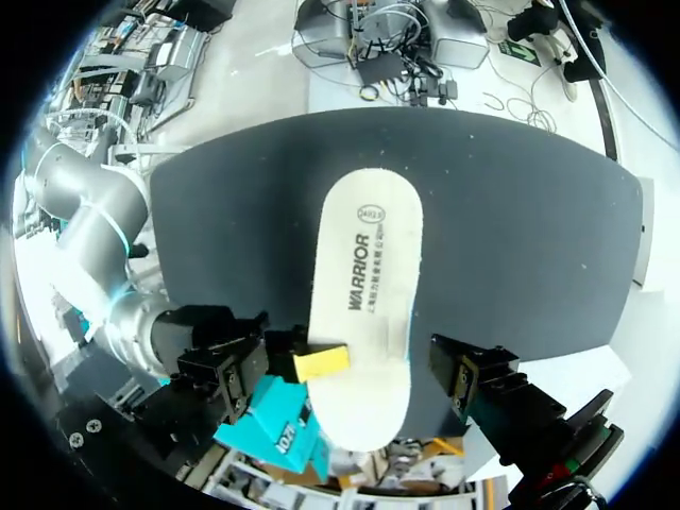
Question: how far away is the spot at (307, 211) from the camera in this shot
Measure in inches.
Answer: ~12.2 inches

Question: What is the depth value of the spot at (202, 168), in inches?
Answer: ~13.1 inches

Question: Does the spot at (533, 224) appear closer to the camera than the spot at (182, 281) in this picture? True or false?
Answer: true

Question: Out of the spot at (202, 362) and the spot at (185, 288), which is closer in?
Answer: the spot at (202, 362)

